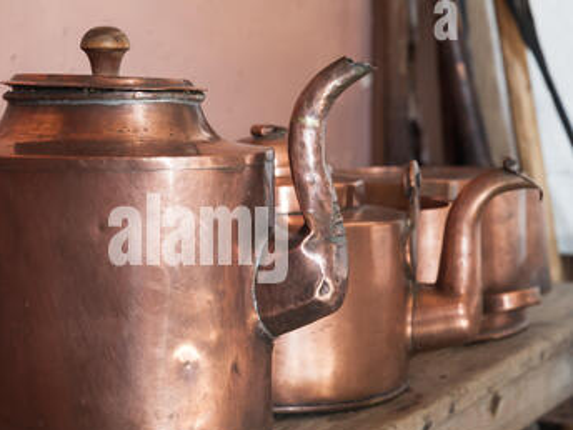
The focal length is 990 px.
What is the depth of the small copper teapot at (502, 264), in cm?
123.6
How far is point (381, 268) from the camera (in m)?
0.96
